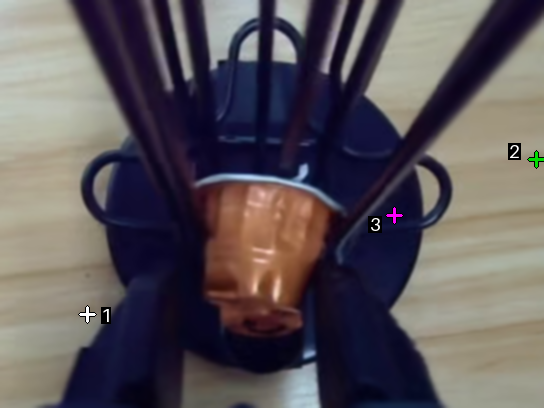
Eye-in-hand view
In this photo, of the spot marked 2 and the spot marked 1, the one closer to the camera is the spot marked 1.
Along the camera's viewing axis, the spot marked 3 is 16.9 cm out.
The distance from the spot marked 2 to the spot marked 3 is 6.5 cm.
